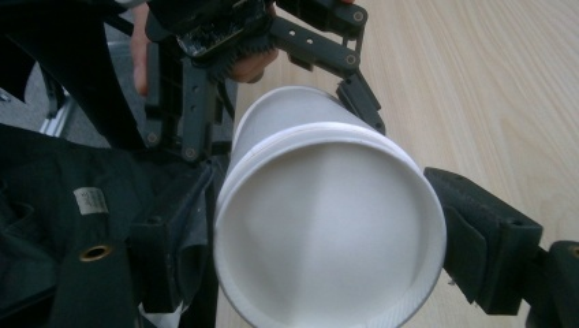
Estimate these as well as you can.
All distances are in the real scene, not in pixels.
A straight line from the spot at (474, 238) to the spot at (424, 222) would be 1.2 cm long.
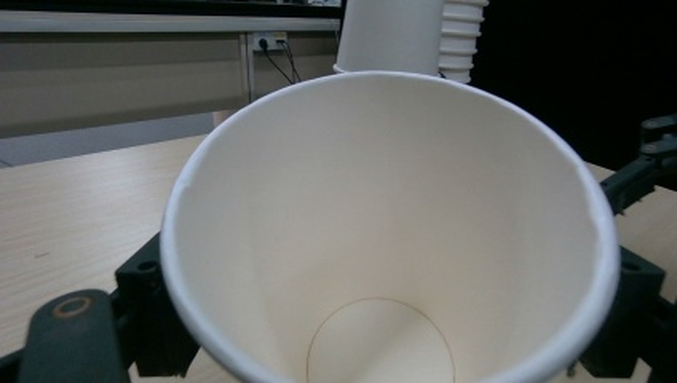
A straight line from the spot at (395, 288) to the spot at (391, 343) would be 2.6 cm long.
